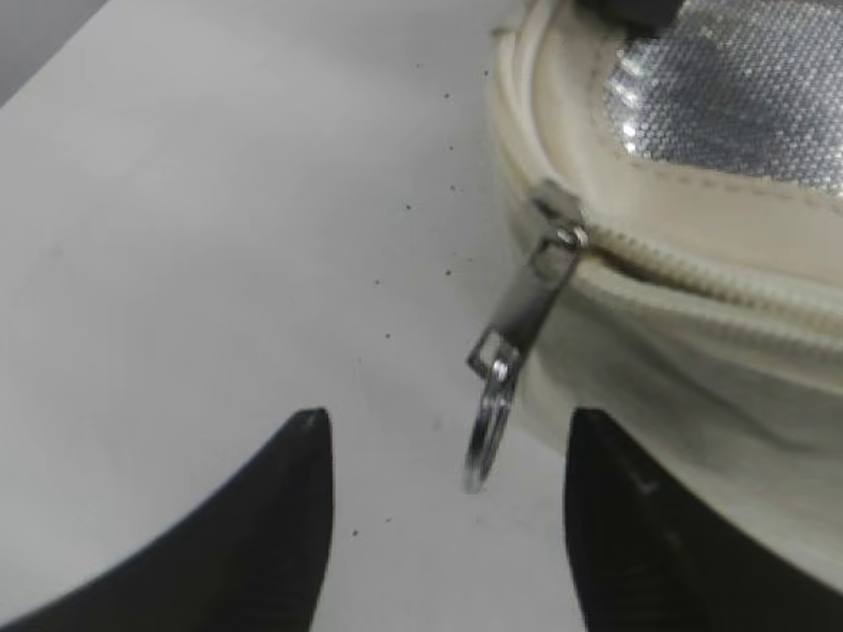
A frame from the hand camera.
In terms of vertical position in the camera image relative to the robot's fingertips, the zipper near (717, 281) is further up.
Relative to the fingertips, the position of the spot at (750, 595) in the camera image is lower.
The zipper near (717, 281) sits 2 inches from the gripper's fingertips.
